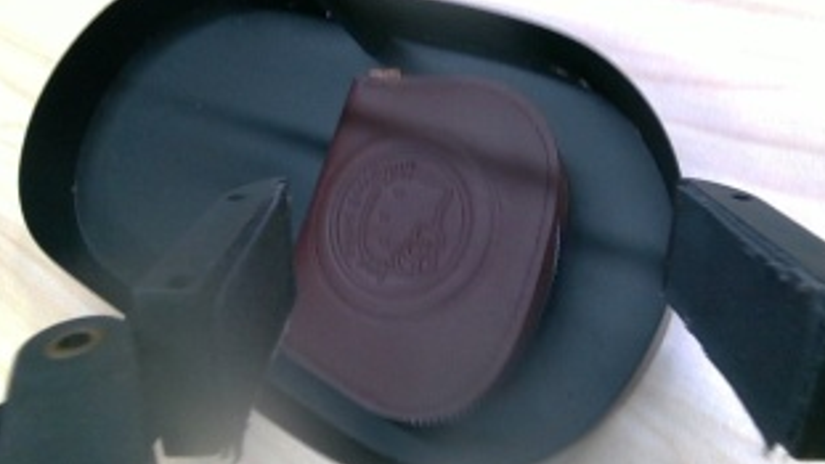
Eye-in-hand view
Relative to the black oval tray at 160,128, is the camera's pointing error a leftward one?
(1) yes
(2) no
(2)
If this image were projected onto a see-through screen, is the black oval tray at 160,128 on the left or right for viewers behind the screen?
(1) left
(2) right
(2)
